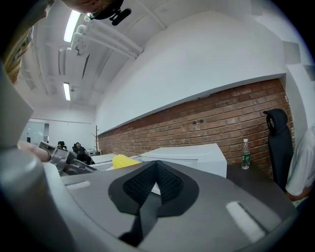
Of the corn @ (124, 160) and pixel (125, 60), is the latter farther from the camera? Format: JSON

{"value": true}

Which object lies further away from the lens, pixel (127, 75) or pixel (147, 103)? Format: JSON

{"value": "pixel (127, 75)"}

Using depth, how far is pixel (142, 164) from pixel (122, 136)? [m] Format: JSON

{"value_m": 1.684}

